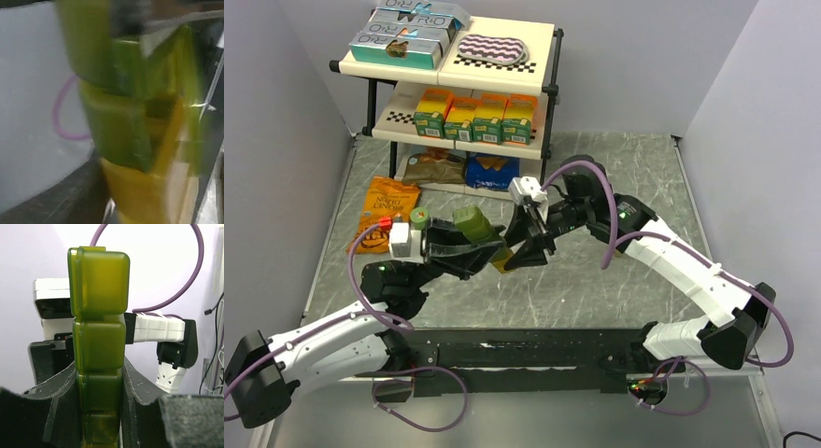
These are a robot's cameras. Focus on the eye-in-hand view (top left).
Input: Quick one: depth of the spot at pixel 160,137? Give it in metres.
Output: It's about 0.112 m away.
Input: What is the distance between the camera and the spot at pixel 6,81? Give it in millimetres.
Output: I'd say 624 mm.
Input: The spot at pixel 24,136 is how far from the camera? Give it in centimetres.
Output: Maybe 56.9 cm.
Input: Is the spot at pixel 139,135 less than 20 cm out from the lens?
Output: Yep
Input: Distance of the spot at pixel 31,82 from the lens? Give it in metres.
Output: I'd say 0.610 m.
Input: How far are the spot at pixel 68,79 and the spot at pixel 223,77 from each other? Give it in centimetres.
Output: 22.1 cm or so.
